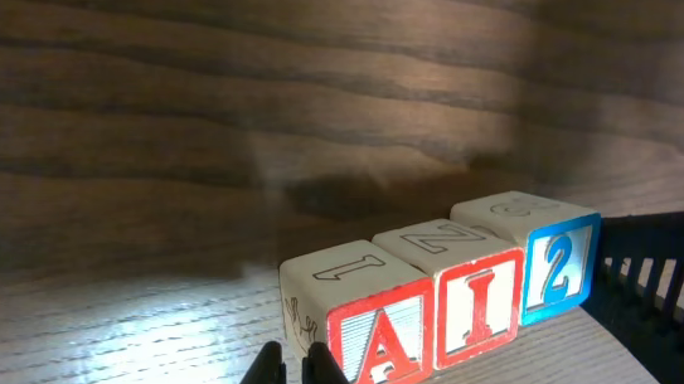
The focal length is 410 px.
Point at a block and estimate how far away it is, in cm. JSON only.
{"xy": [547, 225], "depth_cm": 11.1}
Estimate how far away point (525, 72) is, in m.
0.13
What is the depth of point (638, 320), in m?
0.12
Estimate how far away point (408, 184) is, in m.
0.12
